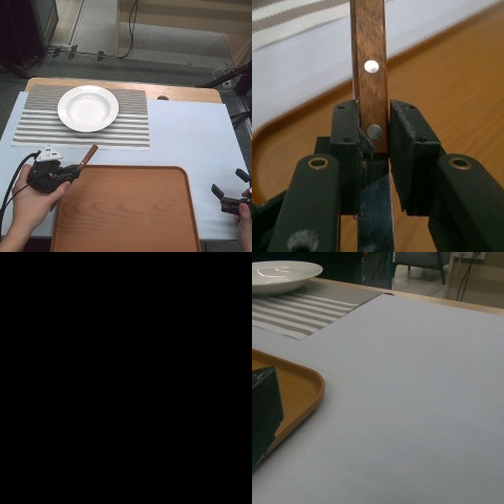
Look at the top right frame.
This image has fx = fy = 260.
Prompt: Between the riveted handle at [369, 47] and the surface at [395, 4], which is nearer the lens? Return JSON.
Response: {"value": "riveted handle at [369, 47]"}

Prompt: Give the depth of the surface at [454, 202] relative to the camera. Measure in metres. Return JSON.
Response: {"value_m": 0.06}

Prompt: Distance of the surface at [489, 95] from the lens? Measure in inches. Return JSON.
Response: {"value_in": 10}

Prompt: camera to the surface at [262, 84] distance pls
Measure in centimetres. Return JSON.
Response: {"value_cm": 18}

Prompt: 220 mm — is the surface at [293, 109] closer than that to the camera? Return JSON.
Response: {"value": true}

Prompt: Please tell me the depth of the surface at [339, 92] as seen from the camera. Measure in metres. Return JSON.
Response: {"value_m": 0.19}

